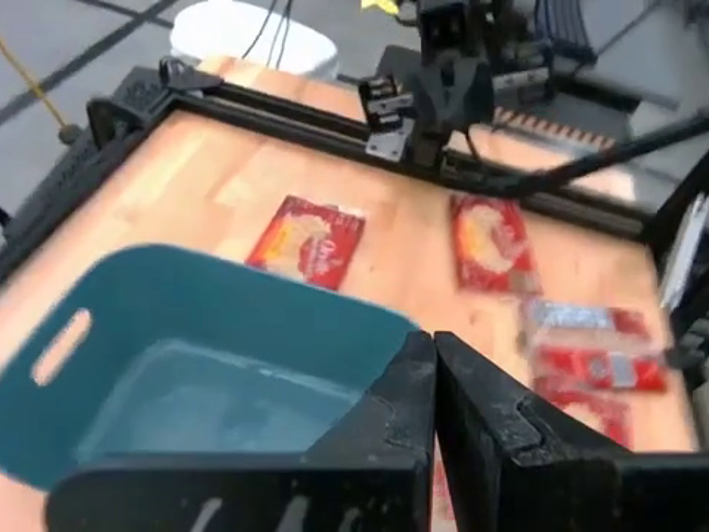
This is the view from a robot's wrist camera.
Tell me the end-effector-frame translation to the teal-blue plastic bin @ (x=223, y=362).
6.6 in to the left, then 7.1 in down, then 11.8 in forward
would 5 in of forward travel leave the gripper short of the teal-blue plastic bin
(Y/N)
Y
